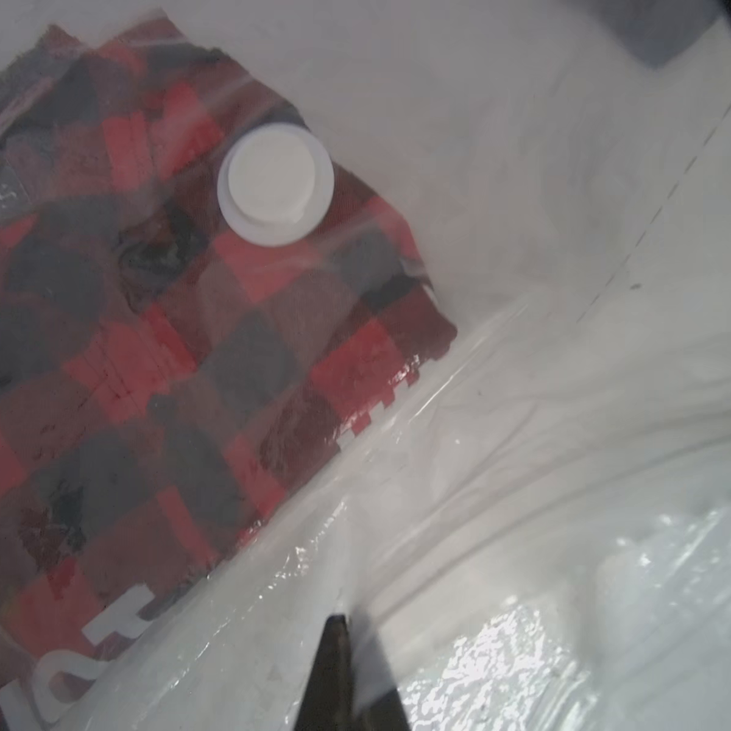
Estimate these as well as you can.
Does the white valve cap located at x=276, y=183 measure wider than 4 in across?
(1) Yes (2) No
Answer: (2) No
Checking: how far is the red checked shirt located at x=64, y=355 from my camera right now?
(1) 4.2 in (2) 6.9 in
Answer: (2) 6.9 in
